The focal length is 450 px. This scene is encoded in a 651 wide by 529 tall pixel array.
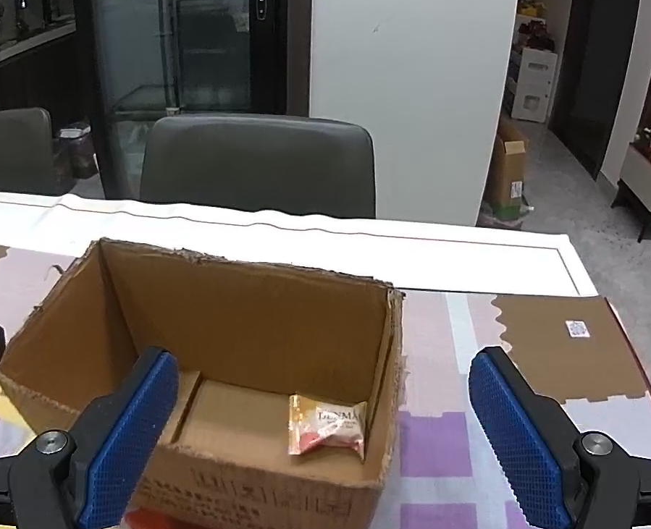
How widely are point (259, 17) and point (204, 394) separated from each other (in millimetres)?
1228

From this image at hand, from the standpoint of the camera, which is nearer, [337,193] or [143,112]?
[337,193]

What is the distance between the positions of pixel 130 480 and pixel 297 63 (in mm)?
1320

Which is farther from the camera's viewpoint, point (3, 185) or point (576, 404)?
point (3, 185)

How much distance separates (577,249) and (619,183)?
2.307ft

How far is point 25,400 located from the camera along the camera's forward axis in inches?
8.28

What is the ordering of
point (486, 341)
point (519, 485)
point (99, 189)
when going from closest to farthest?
point (519, 485) < point (486, 341) < point (99, 189)

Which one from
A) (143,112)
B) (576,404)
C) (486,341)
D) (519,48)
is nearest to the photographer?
(576,404)

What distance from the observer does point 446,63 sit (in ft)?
3.90

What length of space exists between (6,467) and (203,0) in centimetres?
150.3

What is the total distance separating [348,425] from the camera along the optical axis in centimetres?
33.4

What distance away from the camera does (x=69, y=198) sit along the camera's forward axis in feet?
2.19

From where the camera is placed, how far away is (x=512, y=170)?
4.553ft

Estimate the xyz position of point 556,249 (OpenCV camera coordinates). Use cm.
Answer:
(34.3, -1.7, 60.2)

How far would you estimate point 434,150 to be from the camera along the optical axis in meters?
1.37

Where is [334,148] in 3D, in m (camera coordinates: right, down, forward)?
(0.013, -0.173, 0.654)

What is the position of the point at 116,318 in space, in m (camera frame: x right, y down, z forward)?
(-0.182, 0.050, 0.360)

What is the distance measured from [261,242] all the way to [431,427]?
1.085ft

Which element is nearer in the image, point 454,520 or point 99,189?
point 454,520

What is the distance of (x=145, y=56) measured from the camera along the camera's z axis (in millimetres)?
1363

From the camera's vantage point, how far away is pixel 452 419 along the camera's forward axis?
383mm

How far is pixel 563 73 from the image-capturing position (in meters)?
2.85

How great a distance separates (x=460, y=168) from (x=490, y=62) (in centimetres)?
37.0
